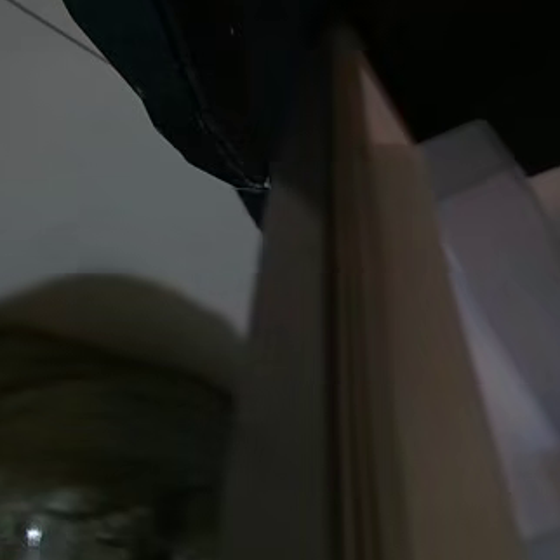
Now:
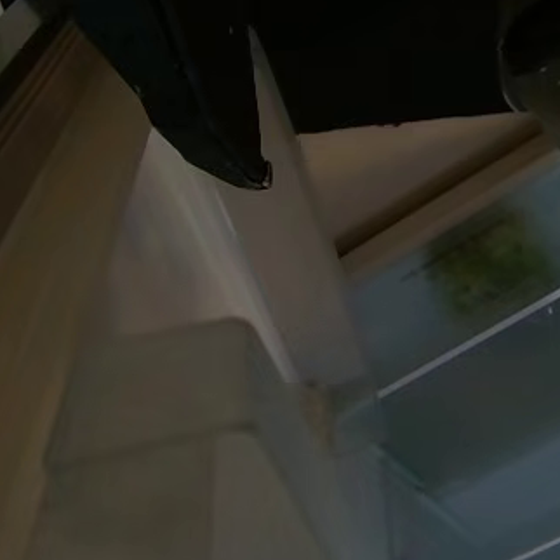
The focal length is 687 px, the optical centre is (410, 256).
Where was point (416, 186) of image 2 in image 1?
out of view
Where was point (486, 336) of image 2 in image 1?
out of view
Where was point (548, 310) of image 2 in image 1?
out of view
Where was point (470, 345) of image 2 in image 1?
out of view
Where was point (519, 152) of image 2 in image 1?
out of view
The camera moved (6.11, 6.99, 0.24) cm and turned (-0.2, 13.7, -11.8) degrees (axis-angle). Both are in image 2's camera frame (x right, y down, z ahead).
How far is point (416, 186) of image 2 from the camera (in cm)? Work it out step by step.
Same point in image 1: out of view, so can't triangulate
Depth by eye ≈ 95.1 cm
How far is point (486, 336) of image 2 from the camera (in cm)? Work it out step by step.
Same point in image 1: out of view, so can't triangulate
Depth by eye ≈ 76.4 cm
